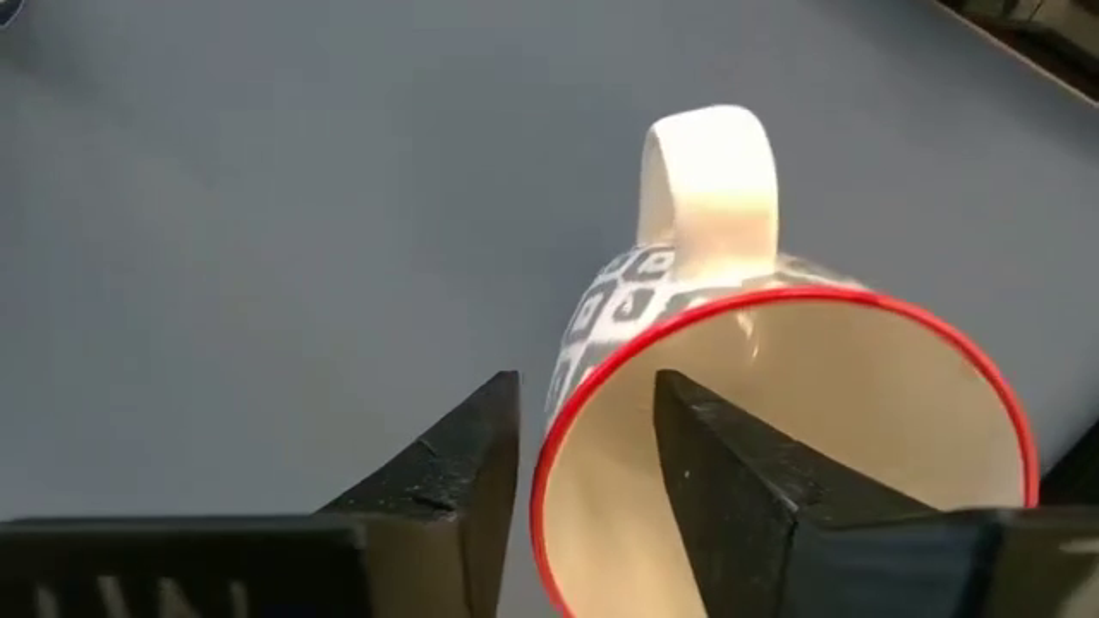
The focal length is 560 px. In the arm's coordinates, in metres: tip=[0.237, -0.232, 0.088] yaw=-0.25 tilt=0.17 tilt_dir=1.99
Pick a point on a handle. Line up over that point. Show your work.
Handle: pixel (704, 163)
Where the gripper would land: (604, 297)
Offset right in the image ≈ 0.018 m
Offset up in the image ≈ 0.045 m
Image right, in the arm's axes = (cos(yaw), sin(yaw)) = (cos(-0.25), sin(-0.25)) = (0.969, -0.247)
Image up, in the arm's axes = (-sin(yaw), cos(yaw)) = (0.247, 0.969)
Move = offset right × image right + offset up × image up = 0.018 × (0.969, -0.247) + 0.045 × (0.247, 0.969) = (0.029, 0.039) m
Goal = tip + move = (0.237, -0.232) + (0.029, 0.039) = (0.266, -0.193) m
Distance to move = √(0.029² + 0.039²) = 0.049 m
Lined up before the move (within 0.02 m)? 0.049 ≥ 0.02, so no
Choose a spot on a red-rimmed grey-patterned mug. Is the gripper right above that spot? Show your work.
Red-rimmed grey-patterned mug: pixel (775, 327)
Where the gripper would land: (604, 297)
Offset right in the image ≈ 0.040 m
Offset up in the image ≈ 0.009 m, ignoring height (the point only appears below the landing spot because of the viewpoint)
Image right, in the arm's axes = (cos(yaw), sin(yaw)) = (cos(-0.25), sin(-0.25)) = (0.969, -0.247)
Image up, in the arm's axes = (-sin(yaw), cos(yaw)) = (0.247, 0.969)
Move = offset right × image right + offset up × image up = 0.040 × (0.969, -0.247) + 0.009 × (0.247, 0.969) = (0.041, -0.001) m
Goal = tip + move = (0.237, -0.232) + (0.041, -0.001) = (0.278, -0.233) m
Distance to move = √(0.041² + (-0.001)²) = 0.041 m
Lined up (within 0.02 m)? 0.041 ≥ 0.02, so no
